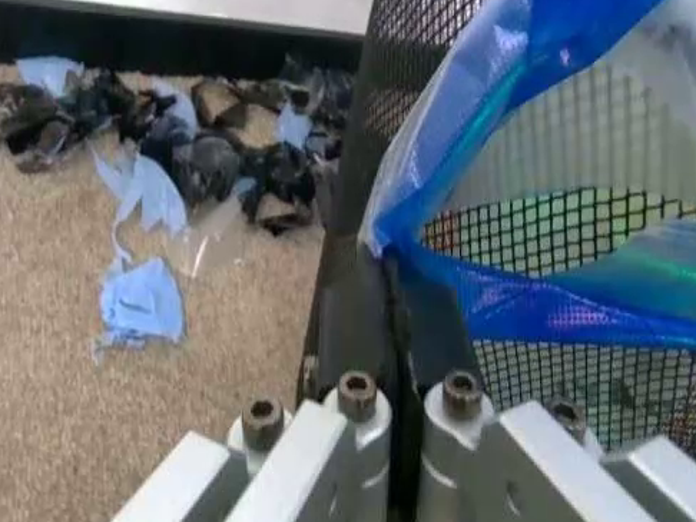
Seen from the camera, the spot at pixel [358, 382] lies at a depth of 8.9 cm.
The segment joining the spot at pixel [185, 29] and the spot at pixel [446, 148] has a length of 39.9 cm.
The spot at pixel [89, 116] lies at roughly 38.2 cm from the camera.
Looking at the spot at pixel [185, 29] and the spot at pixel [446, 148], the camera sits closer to the spot at pixel [446, 148].
